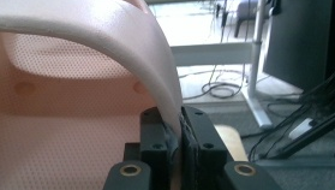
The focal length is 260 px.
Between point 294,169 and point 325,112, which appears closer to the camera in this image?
point 294,169

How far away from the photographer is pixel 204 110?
68.31 inches

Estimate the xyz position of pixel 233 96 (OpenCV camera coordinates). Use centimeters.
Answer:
(46.1, 1.6, 188.3)

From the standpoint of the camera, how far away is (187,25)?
221.4 cm

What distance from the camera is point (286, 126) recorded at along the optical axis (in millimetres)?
1510

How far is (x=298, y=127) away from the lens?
4.802ft

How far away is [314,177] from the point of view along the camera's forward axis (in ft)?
3.81

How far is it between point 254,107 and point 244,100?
0.483 ft

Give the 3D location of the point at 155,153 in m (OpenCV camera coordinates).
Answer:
(-0.004, 0.017, 0.076)

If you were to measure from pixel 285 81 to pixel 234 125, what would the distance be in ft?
1.49

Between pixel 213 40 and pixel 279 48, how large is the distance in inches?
16.32

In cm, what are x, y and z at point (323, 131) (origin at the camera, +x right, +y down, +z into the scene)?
(68.2, 16.3, 118.3)

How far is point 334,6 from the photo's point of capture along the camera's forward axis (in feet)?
3.99

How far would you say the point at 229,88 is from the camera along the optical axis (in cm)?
199.8

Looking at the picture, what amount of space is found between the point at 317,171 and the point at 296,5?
89.1cm

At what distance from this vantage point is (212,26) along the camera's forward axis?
2.17 m

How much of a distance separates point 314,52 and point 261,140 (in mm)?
529

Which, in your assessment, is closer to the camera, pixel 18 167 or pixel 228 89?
pixel 18 167

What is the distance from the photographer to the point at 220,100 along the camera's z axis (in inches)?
72.63

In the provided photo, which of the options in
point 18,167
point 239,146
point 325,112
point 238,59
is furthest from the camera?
point 238,59

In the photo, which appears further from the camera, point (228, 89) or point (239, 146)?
point (228, 89)

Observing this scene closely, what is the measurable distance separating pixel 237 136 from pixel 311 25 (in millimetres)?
1254

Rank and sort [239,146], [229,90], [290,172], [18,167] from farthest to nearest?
[229,90] → [290,172] → [239,146] → [18,167]
